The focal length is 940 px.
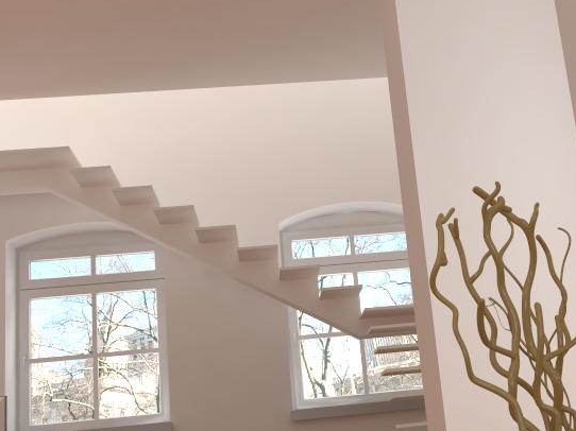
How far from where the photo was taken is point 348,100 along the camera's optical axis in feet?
27.9

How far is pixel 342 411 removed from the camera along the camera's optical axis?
25.3 ft

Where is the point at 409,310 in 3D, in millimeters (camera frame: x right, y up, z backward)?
(918, -717, -7077)

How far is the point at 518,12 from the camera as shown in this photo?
4393mm

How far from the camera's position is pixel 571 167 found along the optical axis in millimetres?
4200

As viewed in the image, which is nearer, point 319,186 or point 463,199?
point 463,199

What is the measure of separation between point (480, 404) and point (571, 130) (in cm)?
132

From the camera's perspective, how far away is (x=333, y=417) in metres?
7.79

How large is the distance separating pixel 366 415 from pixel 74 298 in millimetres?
3796

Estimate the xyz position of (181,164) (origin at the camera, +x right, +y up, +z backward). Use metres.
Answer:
(-0.93, 0.45, -8.32)

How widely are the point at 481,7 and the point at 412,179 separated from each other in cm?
90

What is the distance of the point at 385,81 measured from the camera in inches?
336

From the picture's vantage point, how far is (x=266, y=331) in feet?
26.1

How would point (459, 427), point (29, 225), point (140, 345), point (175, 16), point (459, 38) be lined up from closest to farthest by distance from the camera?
1. point (459, 427)
2. point (459, 38)
3. point (175, 16)
4. point (29, 225)
5. point (140, 345)

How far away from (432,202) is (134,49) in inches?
120

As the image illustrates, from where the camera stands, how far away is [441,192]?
164 inches

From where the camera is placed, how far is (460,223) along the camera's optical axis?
4.13m

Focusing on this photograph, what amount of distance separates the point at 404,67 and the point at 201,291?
13.6 ft

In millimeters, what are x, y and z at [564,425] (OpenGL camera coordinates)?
(540, -409, -1815)

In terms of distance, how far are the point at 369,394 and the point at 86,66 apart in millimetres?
3656

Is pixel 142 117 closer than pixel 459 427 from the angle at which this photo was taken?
No

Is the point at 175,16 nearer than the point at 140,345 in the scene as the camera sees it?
Yes

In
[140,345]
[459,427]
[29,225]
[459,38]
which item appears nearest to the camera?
[459,427]
